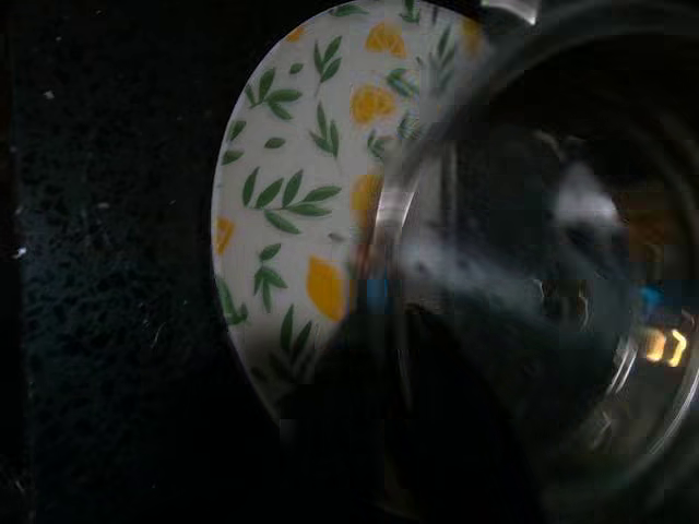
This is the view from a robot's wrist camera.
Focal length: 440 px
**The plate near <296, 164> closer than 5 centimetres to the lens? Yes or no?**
No

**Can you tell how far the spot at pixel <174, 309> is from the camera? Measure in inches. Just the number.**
4.4

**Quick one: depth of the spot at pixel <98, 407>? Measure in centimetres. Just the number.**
10.5

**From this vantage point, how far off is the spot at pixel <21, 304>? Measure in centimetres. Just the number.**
10.1

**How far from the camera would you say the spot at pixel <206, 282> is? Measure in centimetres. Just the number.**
11.5

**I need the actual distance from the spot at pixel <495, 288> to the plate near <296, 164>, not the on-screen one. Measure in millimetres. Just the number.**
67

